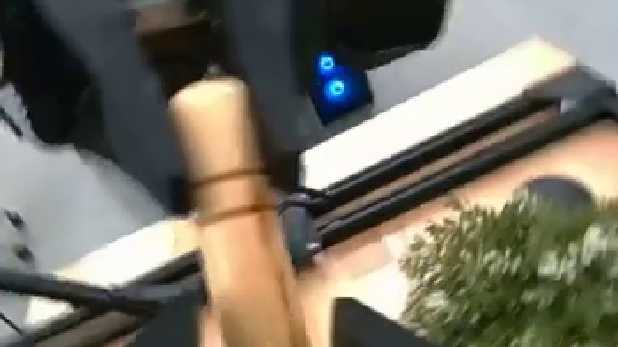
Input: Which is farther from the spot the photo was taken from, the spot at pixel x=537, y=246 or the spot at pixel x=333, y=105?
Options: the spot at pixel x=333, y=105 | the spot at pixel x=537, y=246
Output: the spot at pixel x=333, y=105
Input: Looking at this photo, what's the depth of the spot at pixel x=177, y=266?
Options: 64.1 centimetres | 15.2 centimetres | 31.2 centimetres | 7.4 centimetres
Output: 64.1 centimetres
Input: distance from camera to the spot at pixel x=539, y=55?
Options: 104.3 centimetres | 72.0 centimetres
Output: 72.0 centimetres
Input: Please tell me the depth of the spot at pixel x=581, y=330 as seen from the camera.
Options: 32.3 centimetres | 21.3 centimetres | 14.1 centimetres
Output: 32.3 centimetres
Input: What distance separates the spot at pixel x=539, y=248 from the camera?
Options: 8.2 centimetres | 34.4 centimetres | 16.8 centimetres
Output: 34.4 centimetres
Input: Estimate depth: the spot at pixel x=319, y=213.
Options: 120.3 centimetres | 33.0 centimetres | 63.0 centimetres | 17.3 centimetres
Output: 63.0 centimetres
